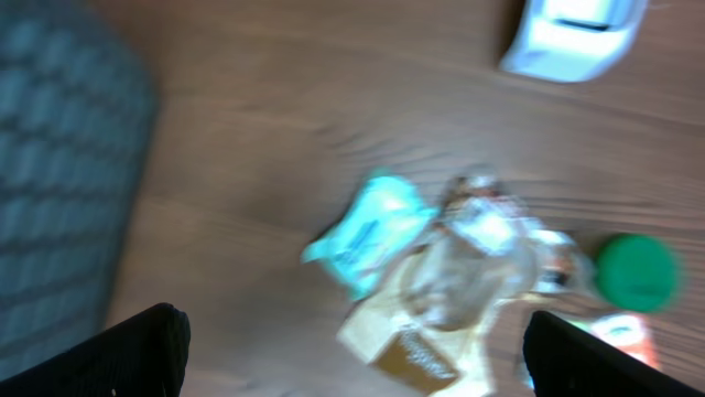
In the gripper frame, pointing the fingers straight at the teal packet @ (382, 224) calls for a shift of 1 inch right and 4 inches down.
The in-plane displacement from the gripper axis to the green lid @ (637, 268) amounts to 9 inches right and 4 inches down.
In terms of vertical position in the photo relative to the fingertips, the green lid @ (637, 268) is further up.
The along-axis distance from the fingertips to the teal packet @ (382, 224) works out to 9 inches.
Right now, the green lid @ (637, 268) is 12 inches from the gripper tips.
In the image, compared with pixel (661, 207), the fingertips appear lower.
